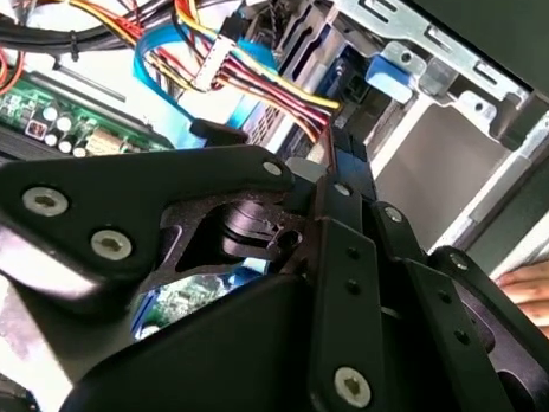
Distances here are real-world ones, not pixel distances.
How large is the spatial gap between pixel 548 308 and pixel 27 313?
43.1 centimetres

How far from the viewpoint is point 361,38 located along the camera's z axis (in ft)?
0.54

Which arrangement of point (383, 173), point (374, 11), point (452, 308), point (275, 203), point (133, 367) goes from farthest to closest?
point (383, 173) → point (374, 11) → point (275, 203) → point (452, 308) → point (133, 367)

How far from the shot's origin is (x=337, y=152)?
14.4 cm

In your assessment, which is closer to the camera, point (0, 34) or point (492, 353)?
point (492, 353)

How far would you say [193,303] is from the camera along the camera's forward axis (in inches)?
15.46

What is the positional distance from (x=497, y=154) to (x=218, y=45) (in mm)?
117

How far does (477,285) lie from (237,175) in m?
0.06

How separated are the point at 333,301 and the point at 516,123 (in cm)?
12.2

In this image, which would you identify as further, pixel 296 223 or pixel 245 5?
pixel 245 5

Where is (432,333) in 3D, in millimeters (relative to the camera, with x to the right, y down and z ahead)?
(28, 23, 83)

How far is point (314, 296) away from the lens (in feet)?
0.26

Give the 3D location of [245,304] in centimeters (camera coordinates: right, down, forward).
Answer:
(-0.5, 1.7, 8.0)

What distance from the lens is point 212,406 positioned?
6.3cm

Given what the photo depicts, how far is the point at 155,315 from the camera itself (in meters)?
0.40

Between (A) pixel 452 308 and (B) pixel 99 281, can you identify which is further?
(A) pixel 452 308

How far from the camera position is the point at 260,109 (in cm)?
23.1

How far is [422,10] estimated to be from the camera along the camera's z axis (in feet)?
0.46

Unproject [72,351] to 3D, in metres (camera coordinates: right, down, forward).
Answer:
(-0.028, 0.020, 0.069)

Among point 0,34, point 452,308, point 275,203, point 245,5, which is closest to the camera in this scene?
point 452,308

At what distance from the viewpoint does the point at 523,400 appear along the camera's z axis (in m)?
0.10

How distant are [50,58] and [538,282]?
41.8 cm

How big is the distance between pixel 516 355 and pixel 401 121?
0.10m
